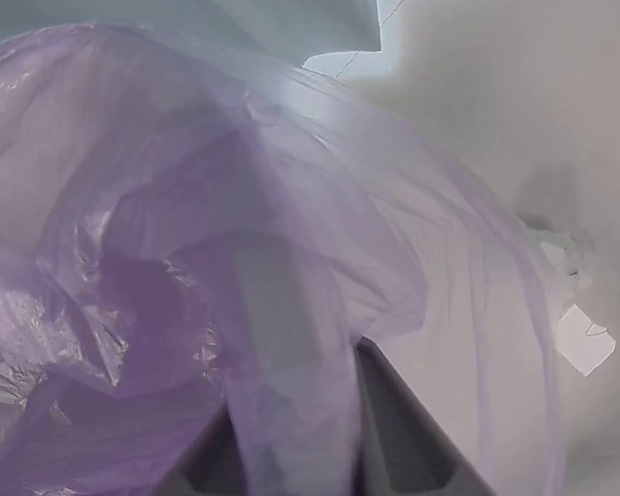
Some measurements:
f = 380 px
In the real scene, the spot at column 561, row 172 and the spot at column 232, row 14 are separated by 44.8 centimetres, point to point.
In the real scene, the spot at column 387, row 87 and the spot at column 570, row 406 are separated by 51.2 centimetres, point to point.
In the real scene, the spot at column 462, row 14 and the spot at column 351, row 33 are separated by 17.2 centimetres, point to point.
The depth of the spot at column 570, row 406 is 43.3 centimetres.
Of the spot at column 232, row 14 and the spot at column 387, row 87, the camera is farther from the spot at column 387, row 87.
